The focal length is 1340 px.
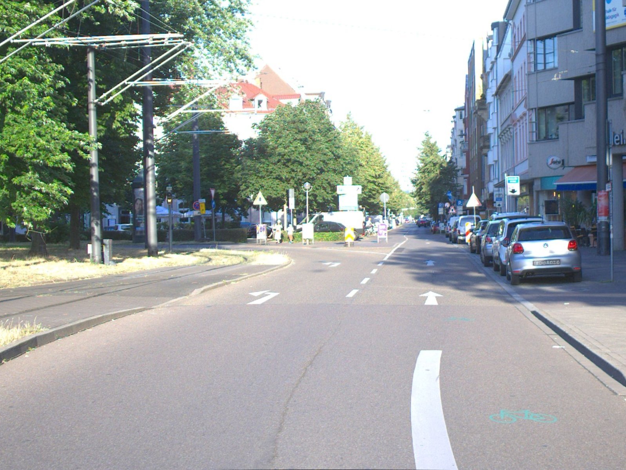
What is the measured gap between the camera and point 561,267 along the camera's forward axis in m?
30.8

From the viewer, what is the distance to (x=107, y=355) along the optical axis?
1548 centimetres

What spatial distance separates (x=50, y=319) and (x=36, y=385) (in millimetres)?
8139

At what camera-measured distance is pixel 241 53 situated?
2984 inches

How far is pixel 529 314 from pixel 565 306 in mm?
1817

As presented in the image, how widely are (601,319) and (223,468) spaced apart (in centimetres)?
1238

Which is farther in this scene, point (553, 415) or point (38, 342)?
point (38, 342)

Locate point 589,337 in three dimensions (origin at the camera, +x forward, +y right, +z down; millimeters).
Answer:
(16783, 3467, 1273)

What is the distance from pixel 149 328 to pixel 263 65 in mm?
56699

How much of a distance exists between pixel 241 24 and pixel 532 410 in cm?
6552

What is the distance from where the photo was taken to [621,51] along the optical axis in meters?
49.4

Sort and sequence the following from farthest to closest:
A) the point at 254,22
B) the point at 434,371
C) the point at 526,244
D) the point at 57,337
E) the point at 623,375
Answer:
the point at 254,22 → the point at 526,244 → the point at 57,337 → the point at 434,371 → the point at 623,375

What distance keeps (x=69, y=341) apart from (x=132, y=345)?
39.8 inches

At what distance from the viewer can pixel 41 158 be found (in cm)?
3580

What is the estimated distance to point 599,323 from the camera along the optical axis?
19026mm

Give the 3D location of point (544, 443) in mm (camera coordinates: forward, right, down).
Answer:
(9156, 1579, 1411)

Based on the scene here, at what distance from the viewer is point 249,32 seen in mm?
74161

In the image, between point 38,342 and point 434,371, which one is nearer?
point 434,371

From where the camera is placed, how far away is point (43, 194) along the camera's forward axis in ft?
124

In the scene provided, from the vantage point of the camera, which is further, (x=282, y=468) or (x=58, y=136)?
(x=58, y=136)

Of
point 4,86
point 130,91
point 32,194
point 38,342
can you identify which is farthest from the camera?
point 130,91

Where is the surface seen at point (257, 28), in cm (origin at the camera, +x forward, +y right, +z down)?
(7432, -308, -1137)

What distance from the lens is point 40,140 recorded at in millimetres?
34927
